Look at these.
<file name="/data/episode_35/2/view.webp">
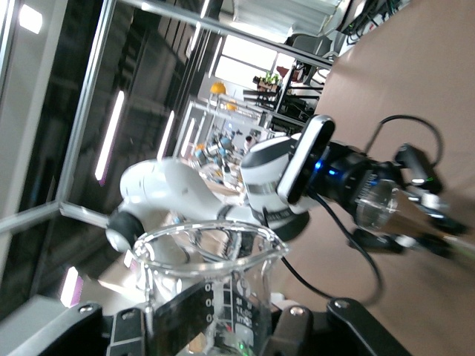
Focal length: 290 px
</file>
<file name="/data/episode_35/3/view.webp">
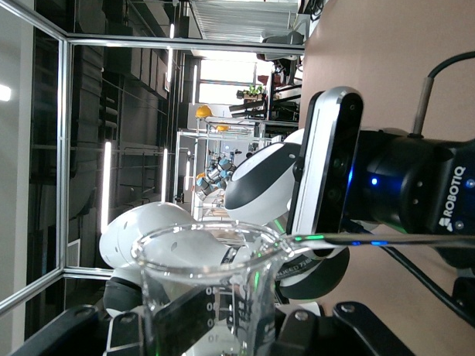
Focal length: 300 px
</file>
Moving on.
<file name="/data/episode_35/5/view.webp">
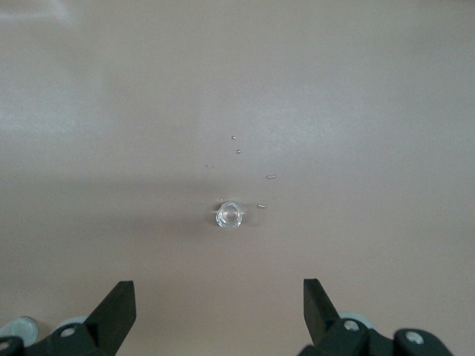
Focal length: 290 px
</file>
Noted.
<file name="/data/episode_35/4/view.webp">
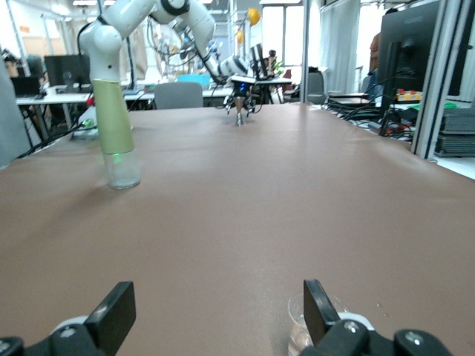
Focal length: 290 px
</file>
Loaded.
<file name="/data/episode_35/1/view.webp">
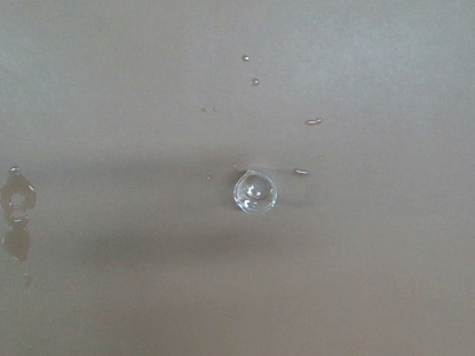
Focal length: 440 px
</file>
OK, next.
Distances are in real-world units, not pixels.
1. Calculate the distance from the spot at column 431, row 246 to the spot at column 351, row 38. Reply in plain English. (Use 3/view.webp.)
Straight-line distance, the spot at column 431, row 246 to the spot at column 351, row 38: 72.5 cm.
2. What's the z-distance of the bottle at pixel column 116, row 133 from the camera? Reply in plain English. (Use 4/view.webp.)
The bottle at pixel column 116, row 133 appears at a camera distance of 60.3 cm.
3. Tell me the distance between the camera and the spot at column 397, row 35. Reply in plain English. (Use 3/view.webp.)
The distance between the lens and the spot at column 397, row 35 is 51.6 cm.
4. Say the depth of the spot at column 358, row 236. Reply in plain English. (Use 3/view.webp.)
From the lens, the spot at column 358, row 236 is about 15.7 cm away.
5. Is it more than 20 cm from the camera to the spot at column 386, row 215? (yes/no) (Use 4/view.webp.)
Yes.
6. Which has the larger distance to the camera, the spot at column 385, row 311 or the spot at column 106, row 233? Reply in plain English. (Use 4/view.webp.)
Checking the spot at column 385, row 311 against the spot at column 106, row 233, the farther from the camera turns out to be the spot at column 106, row 233.
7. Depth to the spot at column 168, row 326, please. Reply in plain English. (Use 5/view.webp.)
In camera coordinates, the spot at column 168, row 326 has a depth of 65.8 cm.
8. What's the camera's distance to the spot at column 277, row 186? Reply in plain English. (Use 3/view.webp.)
The image puts the spot at column 277, row 186 at a depth of 28.2 cm.
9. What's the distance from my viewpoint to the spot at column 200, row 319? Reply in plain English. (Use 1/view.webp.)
The distance from the camera to the spot at column 200, row 319 is 63.3 cm.
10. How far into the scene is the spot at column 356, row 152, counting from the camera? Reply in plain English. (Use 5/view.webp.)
The spot at column 356, row 152 appears at a camera distance of 62.3 cm.
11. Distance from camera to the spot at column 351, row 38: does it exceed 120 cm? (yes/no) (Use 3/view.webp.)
No.
